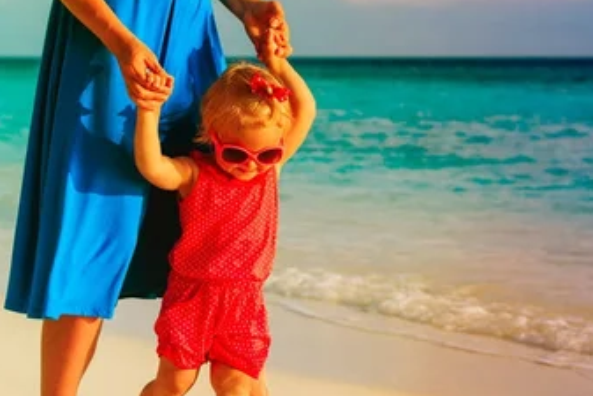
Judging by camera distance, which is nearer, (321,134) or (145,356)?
(145,356)

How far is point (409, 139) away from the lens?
13953 mm

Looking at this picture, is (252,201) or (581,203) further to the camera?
(581,203)

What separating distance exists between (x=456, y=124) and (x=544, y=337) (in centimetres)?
1231

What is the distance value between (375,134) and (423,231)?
7.04 metres

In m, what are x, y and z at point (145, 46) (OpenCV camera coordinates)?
(-0.29, -0.29, 2.83)

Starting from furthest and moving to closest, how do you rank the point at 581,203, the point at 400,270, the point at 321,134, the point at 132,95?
the point at 321,134 > the point at 581,203 > the point at 400,270 > the point at 132,95

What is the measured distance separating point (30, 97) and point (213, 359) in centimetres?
2061

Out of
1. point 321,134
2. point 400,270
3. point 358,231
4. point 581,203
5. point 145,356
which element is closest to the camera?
point 145,356

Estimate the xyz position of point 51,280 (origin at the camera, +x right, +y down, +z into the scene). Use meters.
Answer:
(-0.49, 0.16, 2.97)

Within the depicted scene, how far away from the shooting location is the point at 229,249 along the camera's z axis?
297cm

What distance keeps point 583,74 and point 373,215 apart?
24939 millimetres

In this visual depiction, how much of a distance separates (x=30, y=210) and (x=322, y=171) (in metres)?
7.80

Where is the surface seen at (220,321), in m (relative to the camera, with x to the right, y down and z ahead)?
(-0.15, 0.25, 2.99)

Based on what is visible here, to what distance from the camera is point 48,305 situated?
9.77 ft

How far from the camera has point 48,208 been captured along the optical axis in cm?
301

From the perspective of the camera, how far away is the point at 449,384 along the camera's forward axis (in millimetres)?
4462

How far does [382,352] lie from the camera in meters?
4.86

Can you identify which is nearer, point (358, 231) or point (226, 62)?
point (226, 62)

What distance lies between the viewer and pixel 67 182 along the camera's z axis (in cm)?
296

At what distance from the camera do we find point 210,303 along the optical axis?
2.98 m

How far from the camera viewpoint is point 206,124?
2966 mm

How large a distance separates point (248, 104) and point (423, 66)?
131ft
